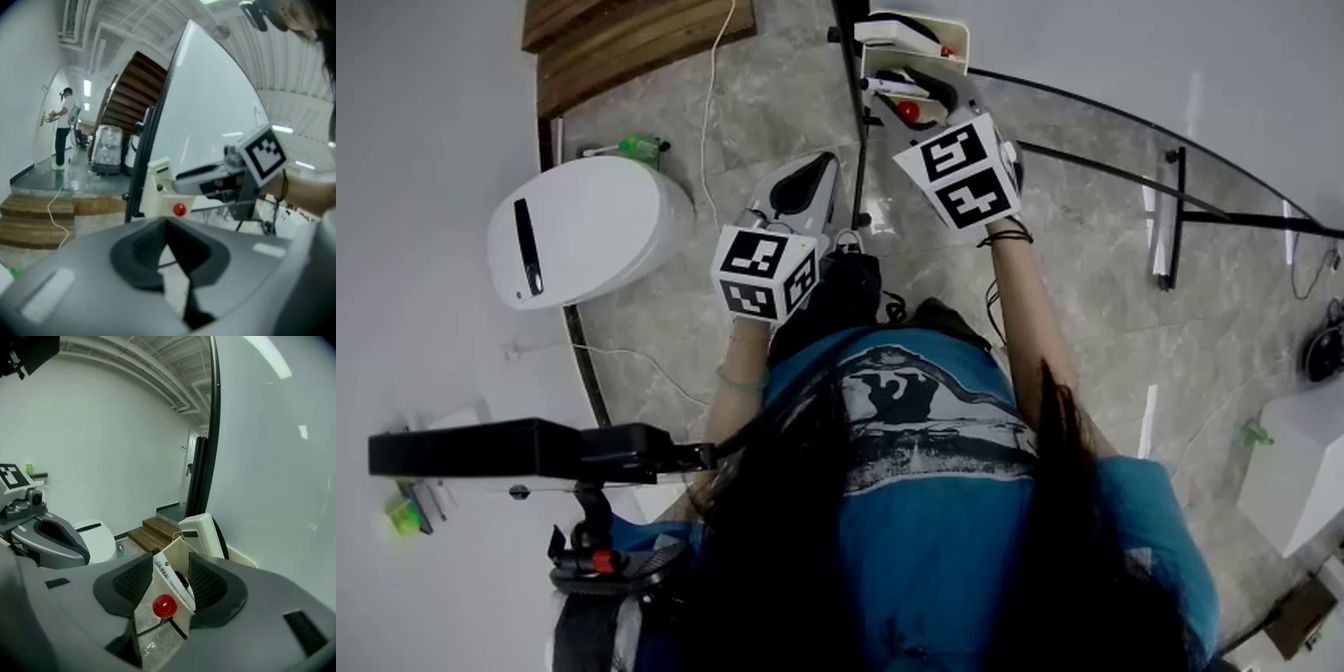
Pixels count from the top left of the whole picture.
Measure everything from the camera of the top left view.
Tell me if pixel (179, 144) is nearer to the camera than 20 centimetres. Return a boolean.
False

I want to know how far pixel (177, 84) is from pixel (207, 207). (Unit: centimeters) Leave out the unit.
52.2

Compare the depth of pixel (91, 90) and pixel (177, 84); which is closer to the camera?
pixel (177, 84)

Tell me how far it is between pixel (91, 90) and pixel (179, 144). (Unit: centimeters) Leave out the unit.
382.4

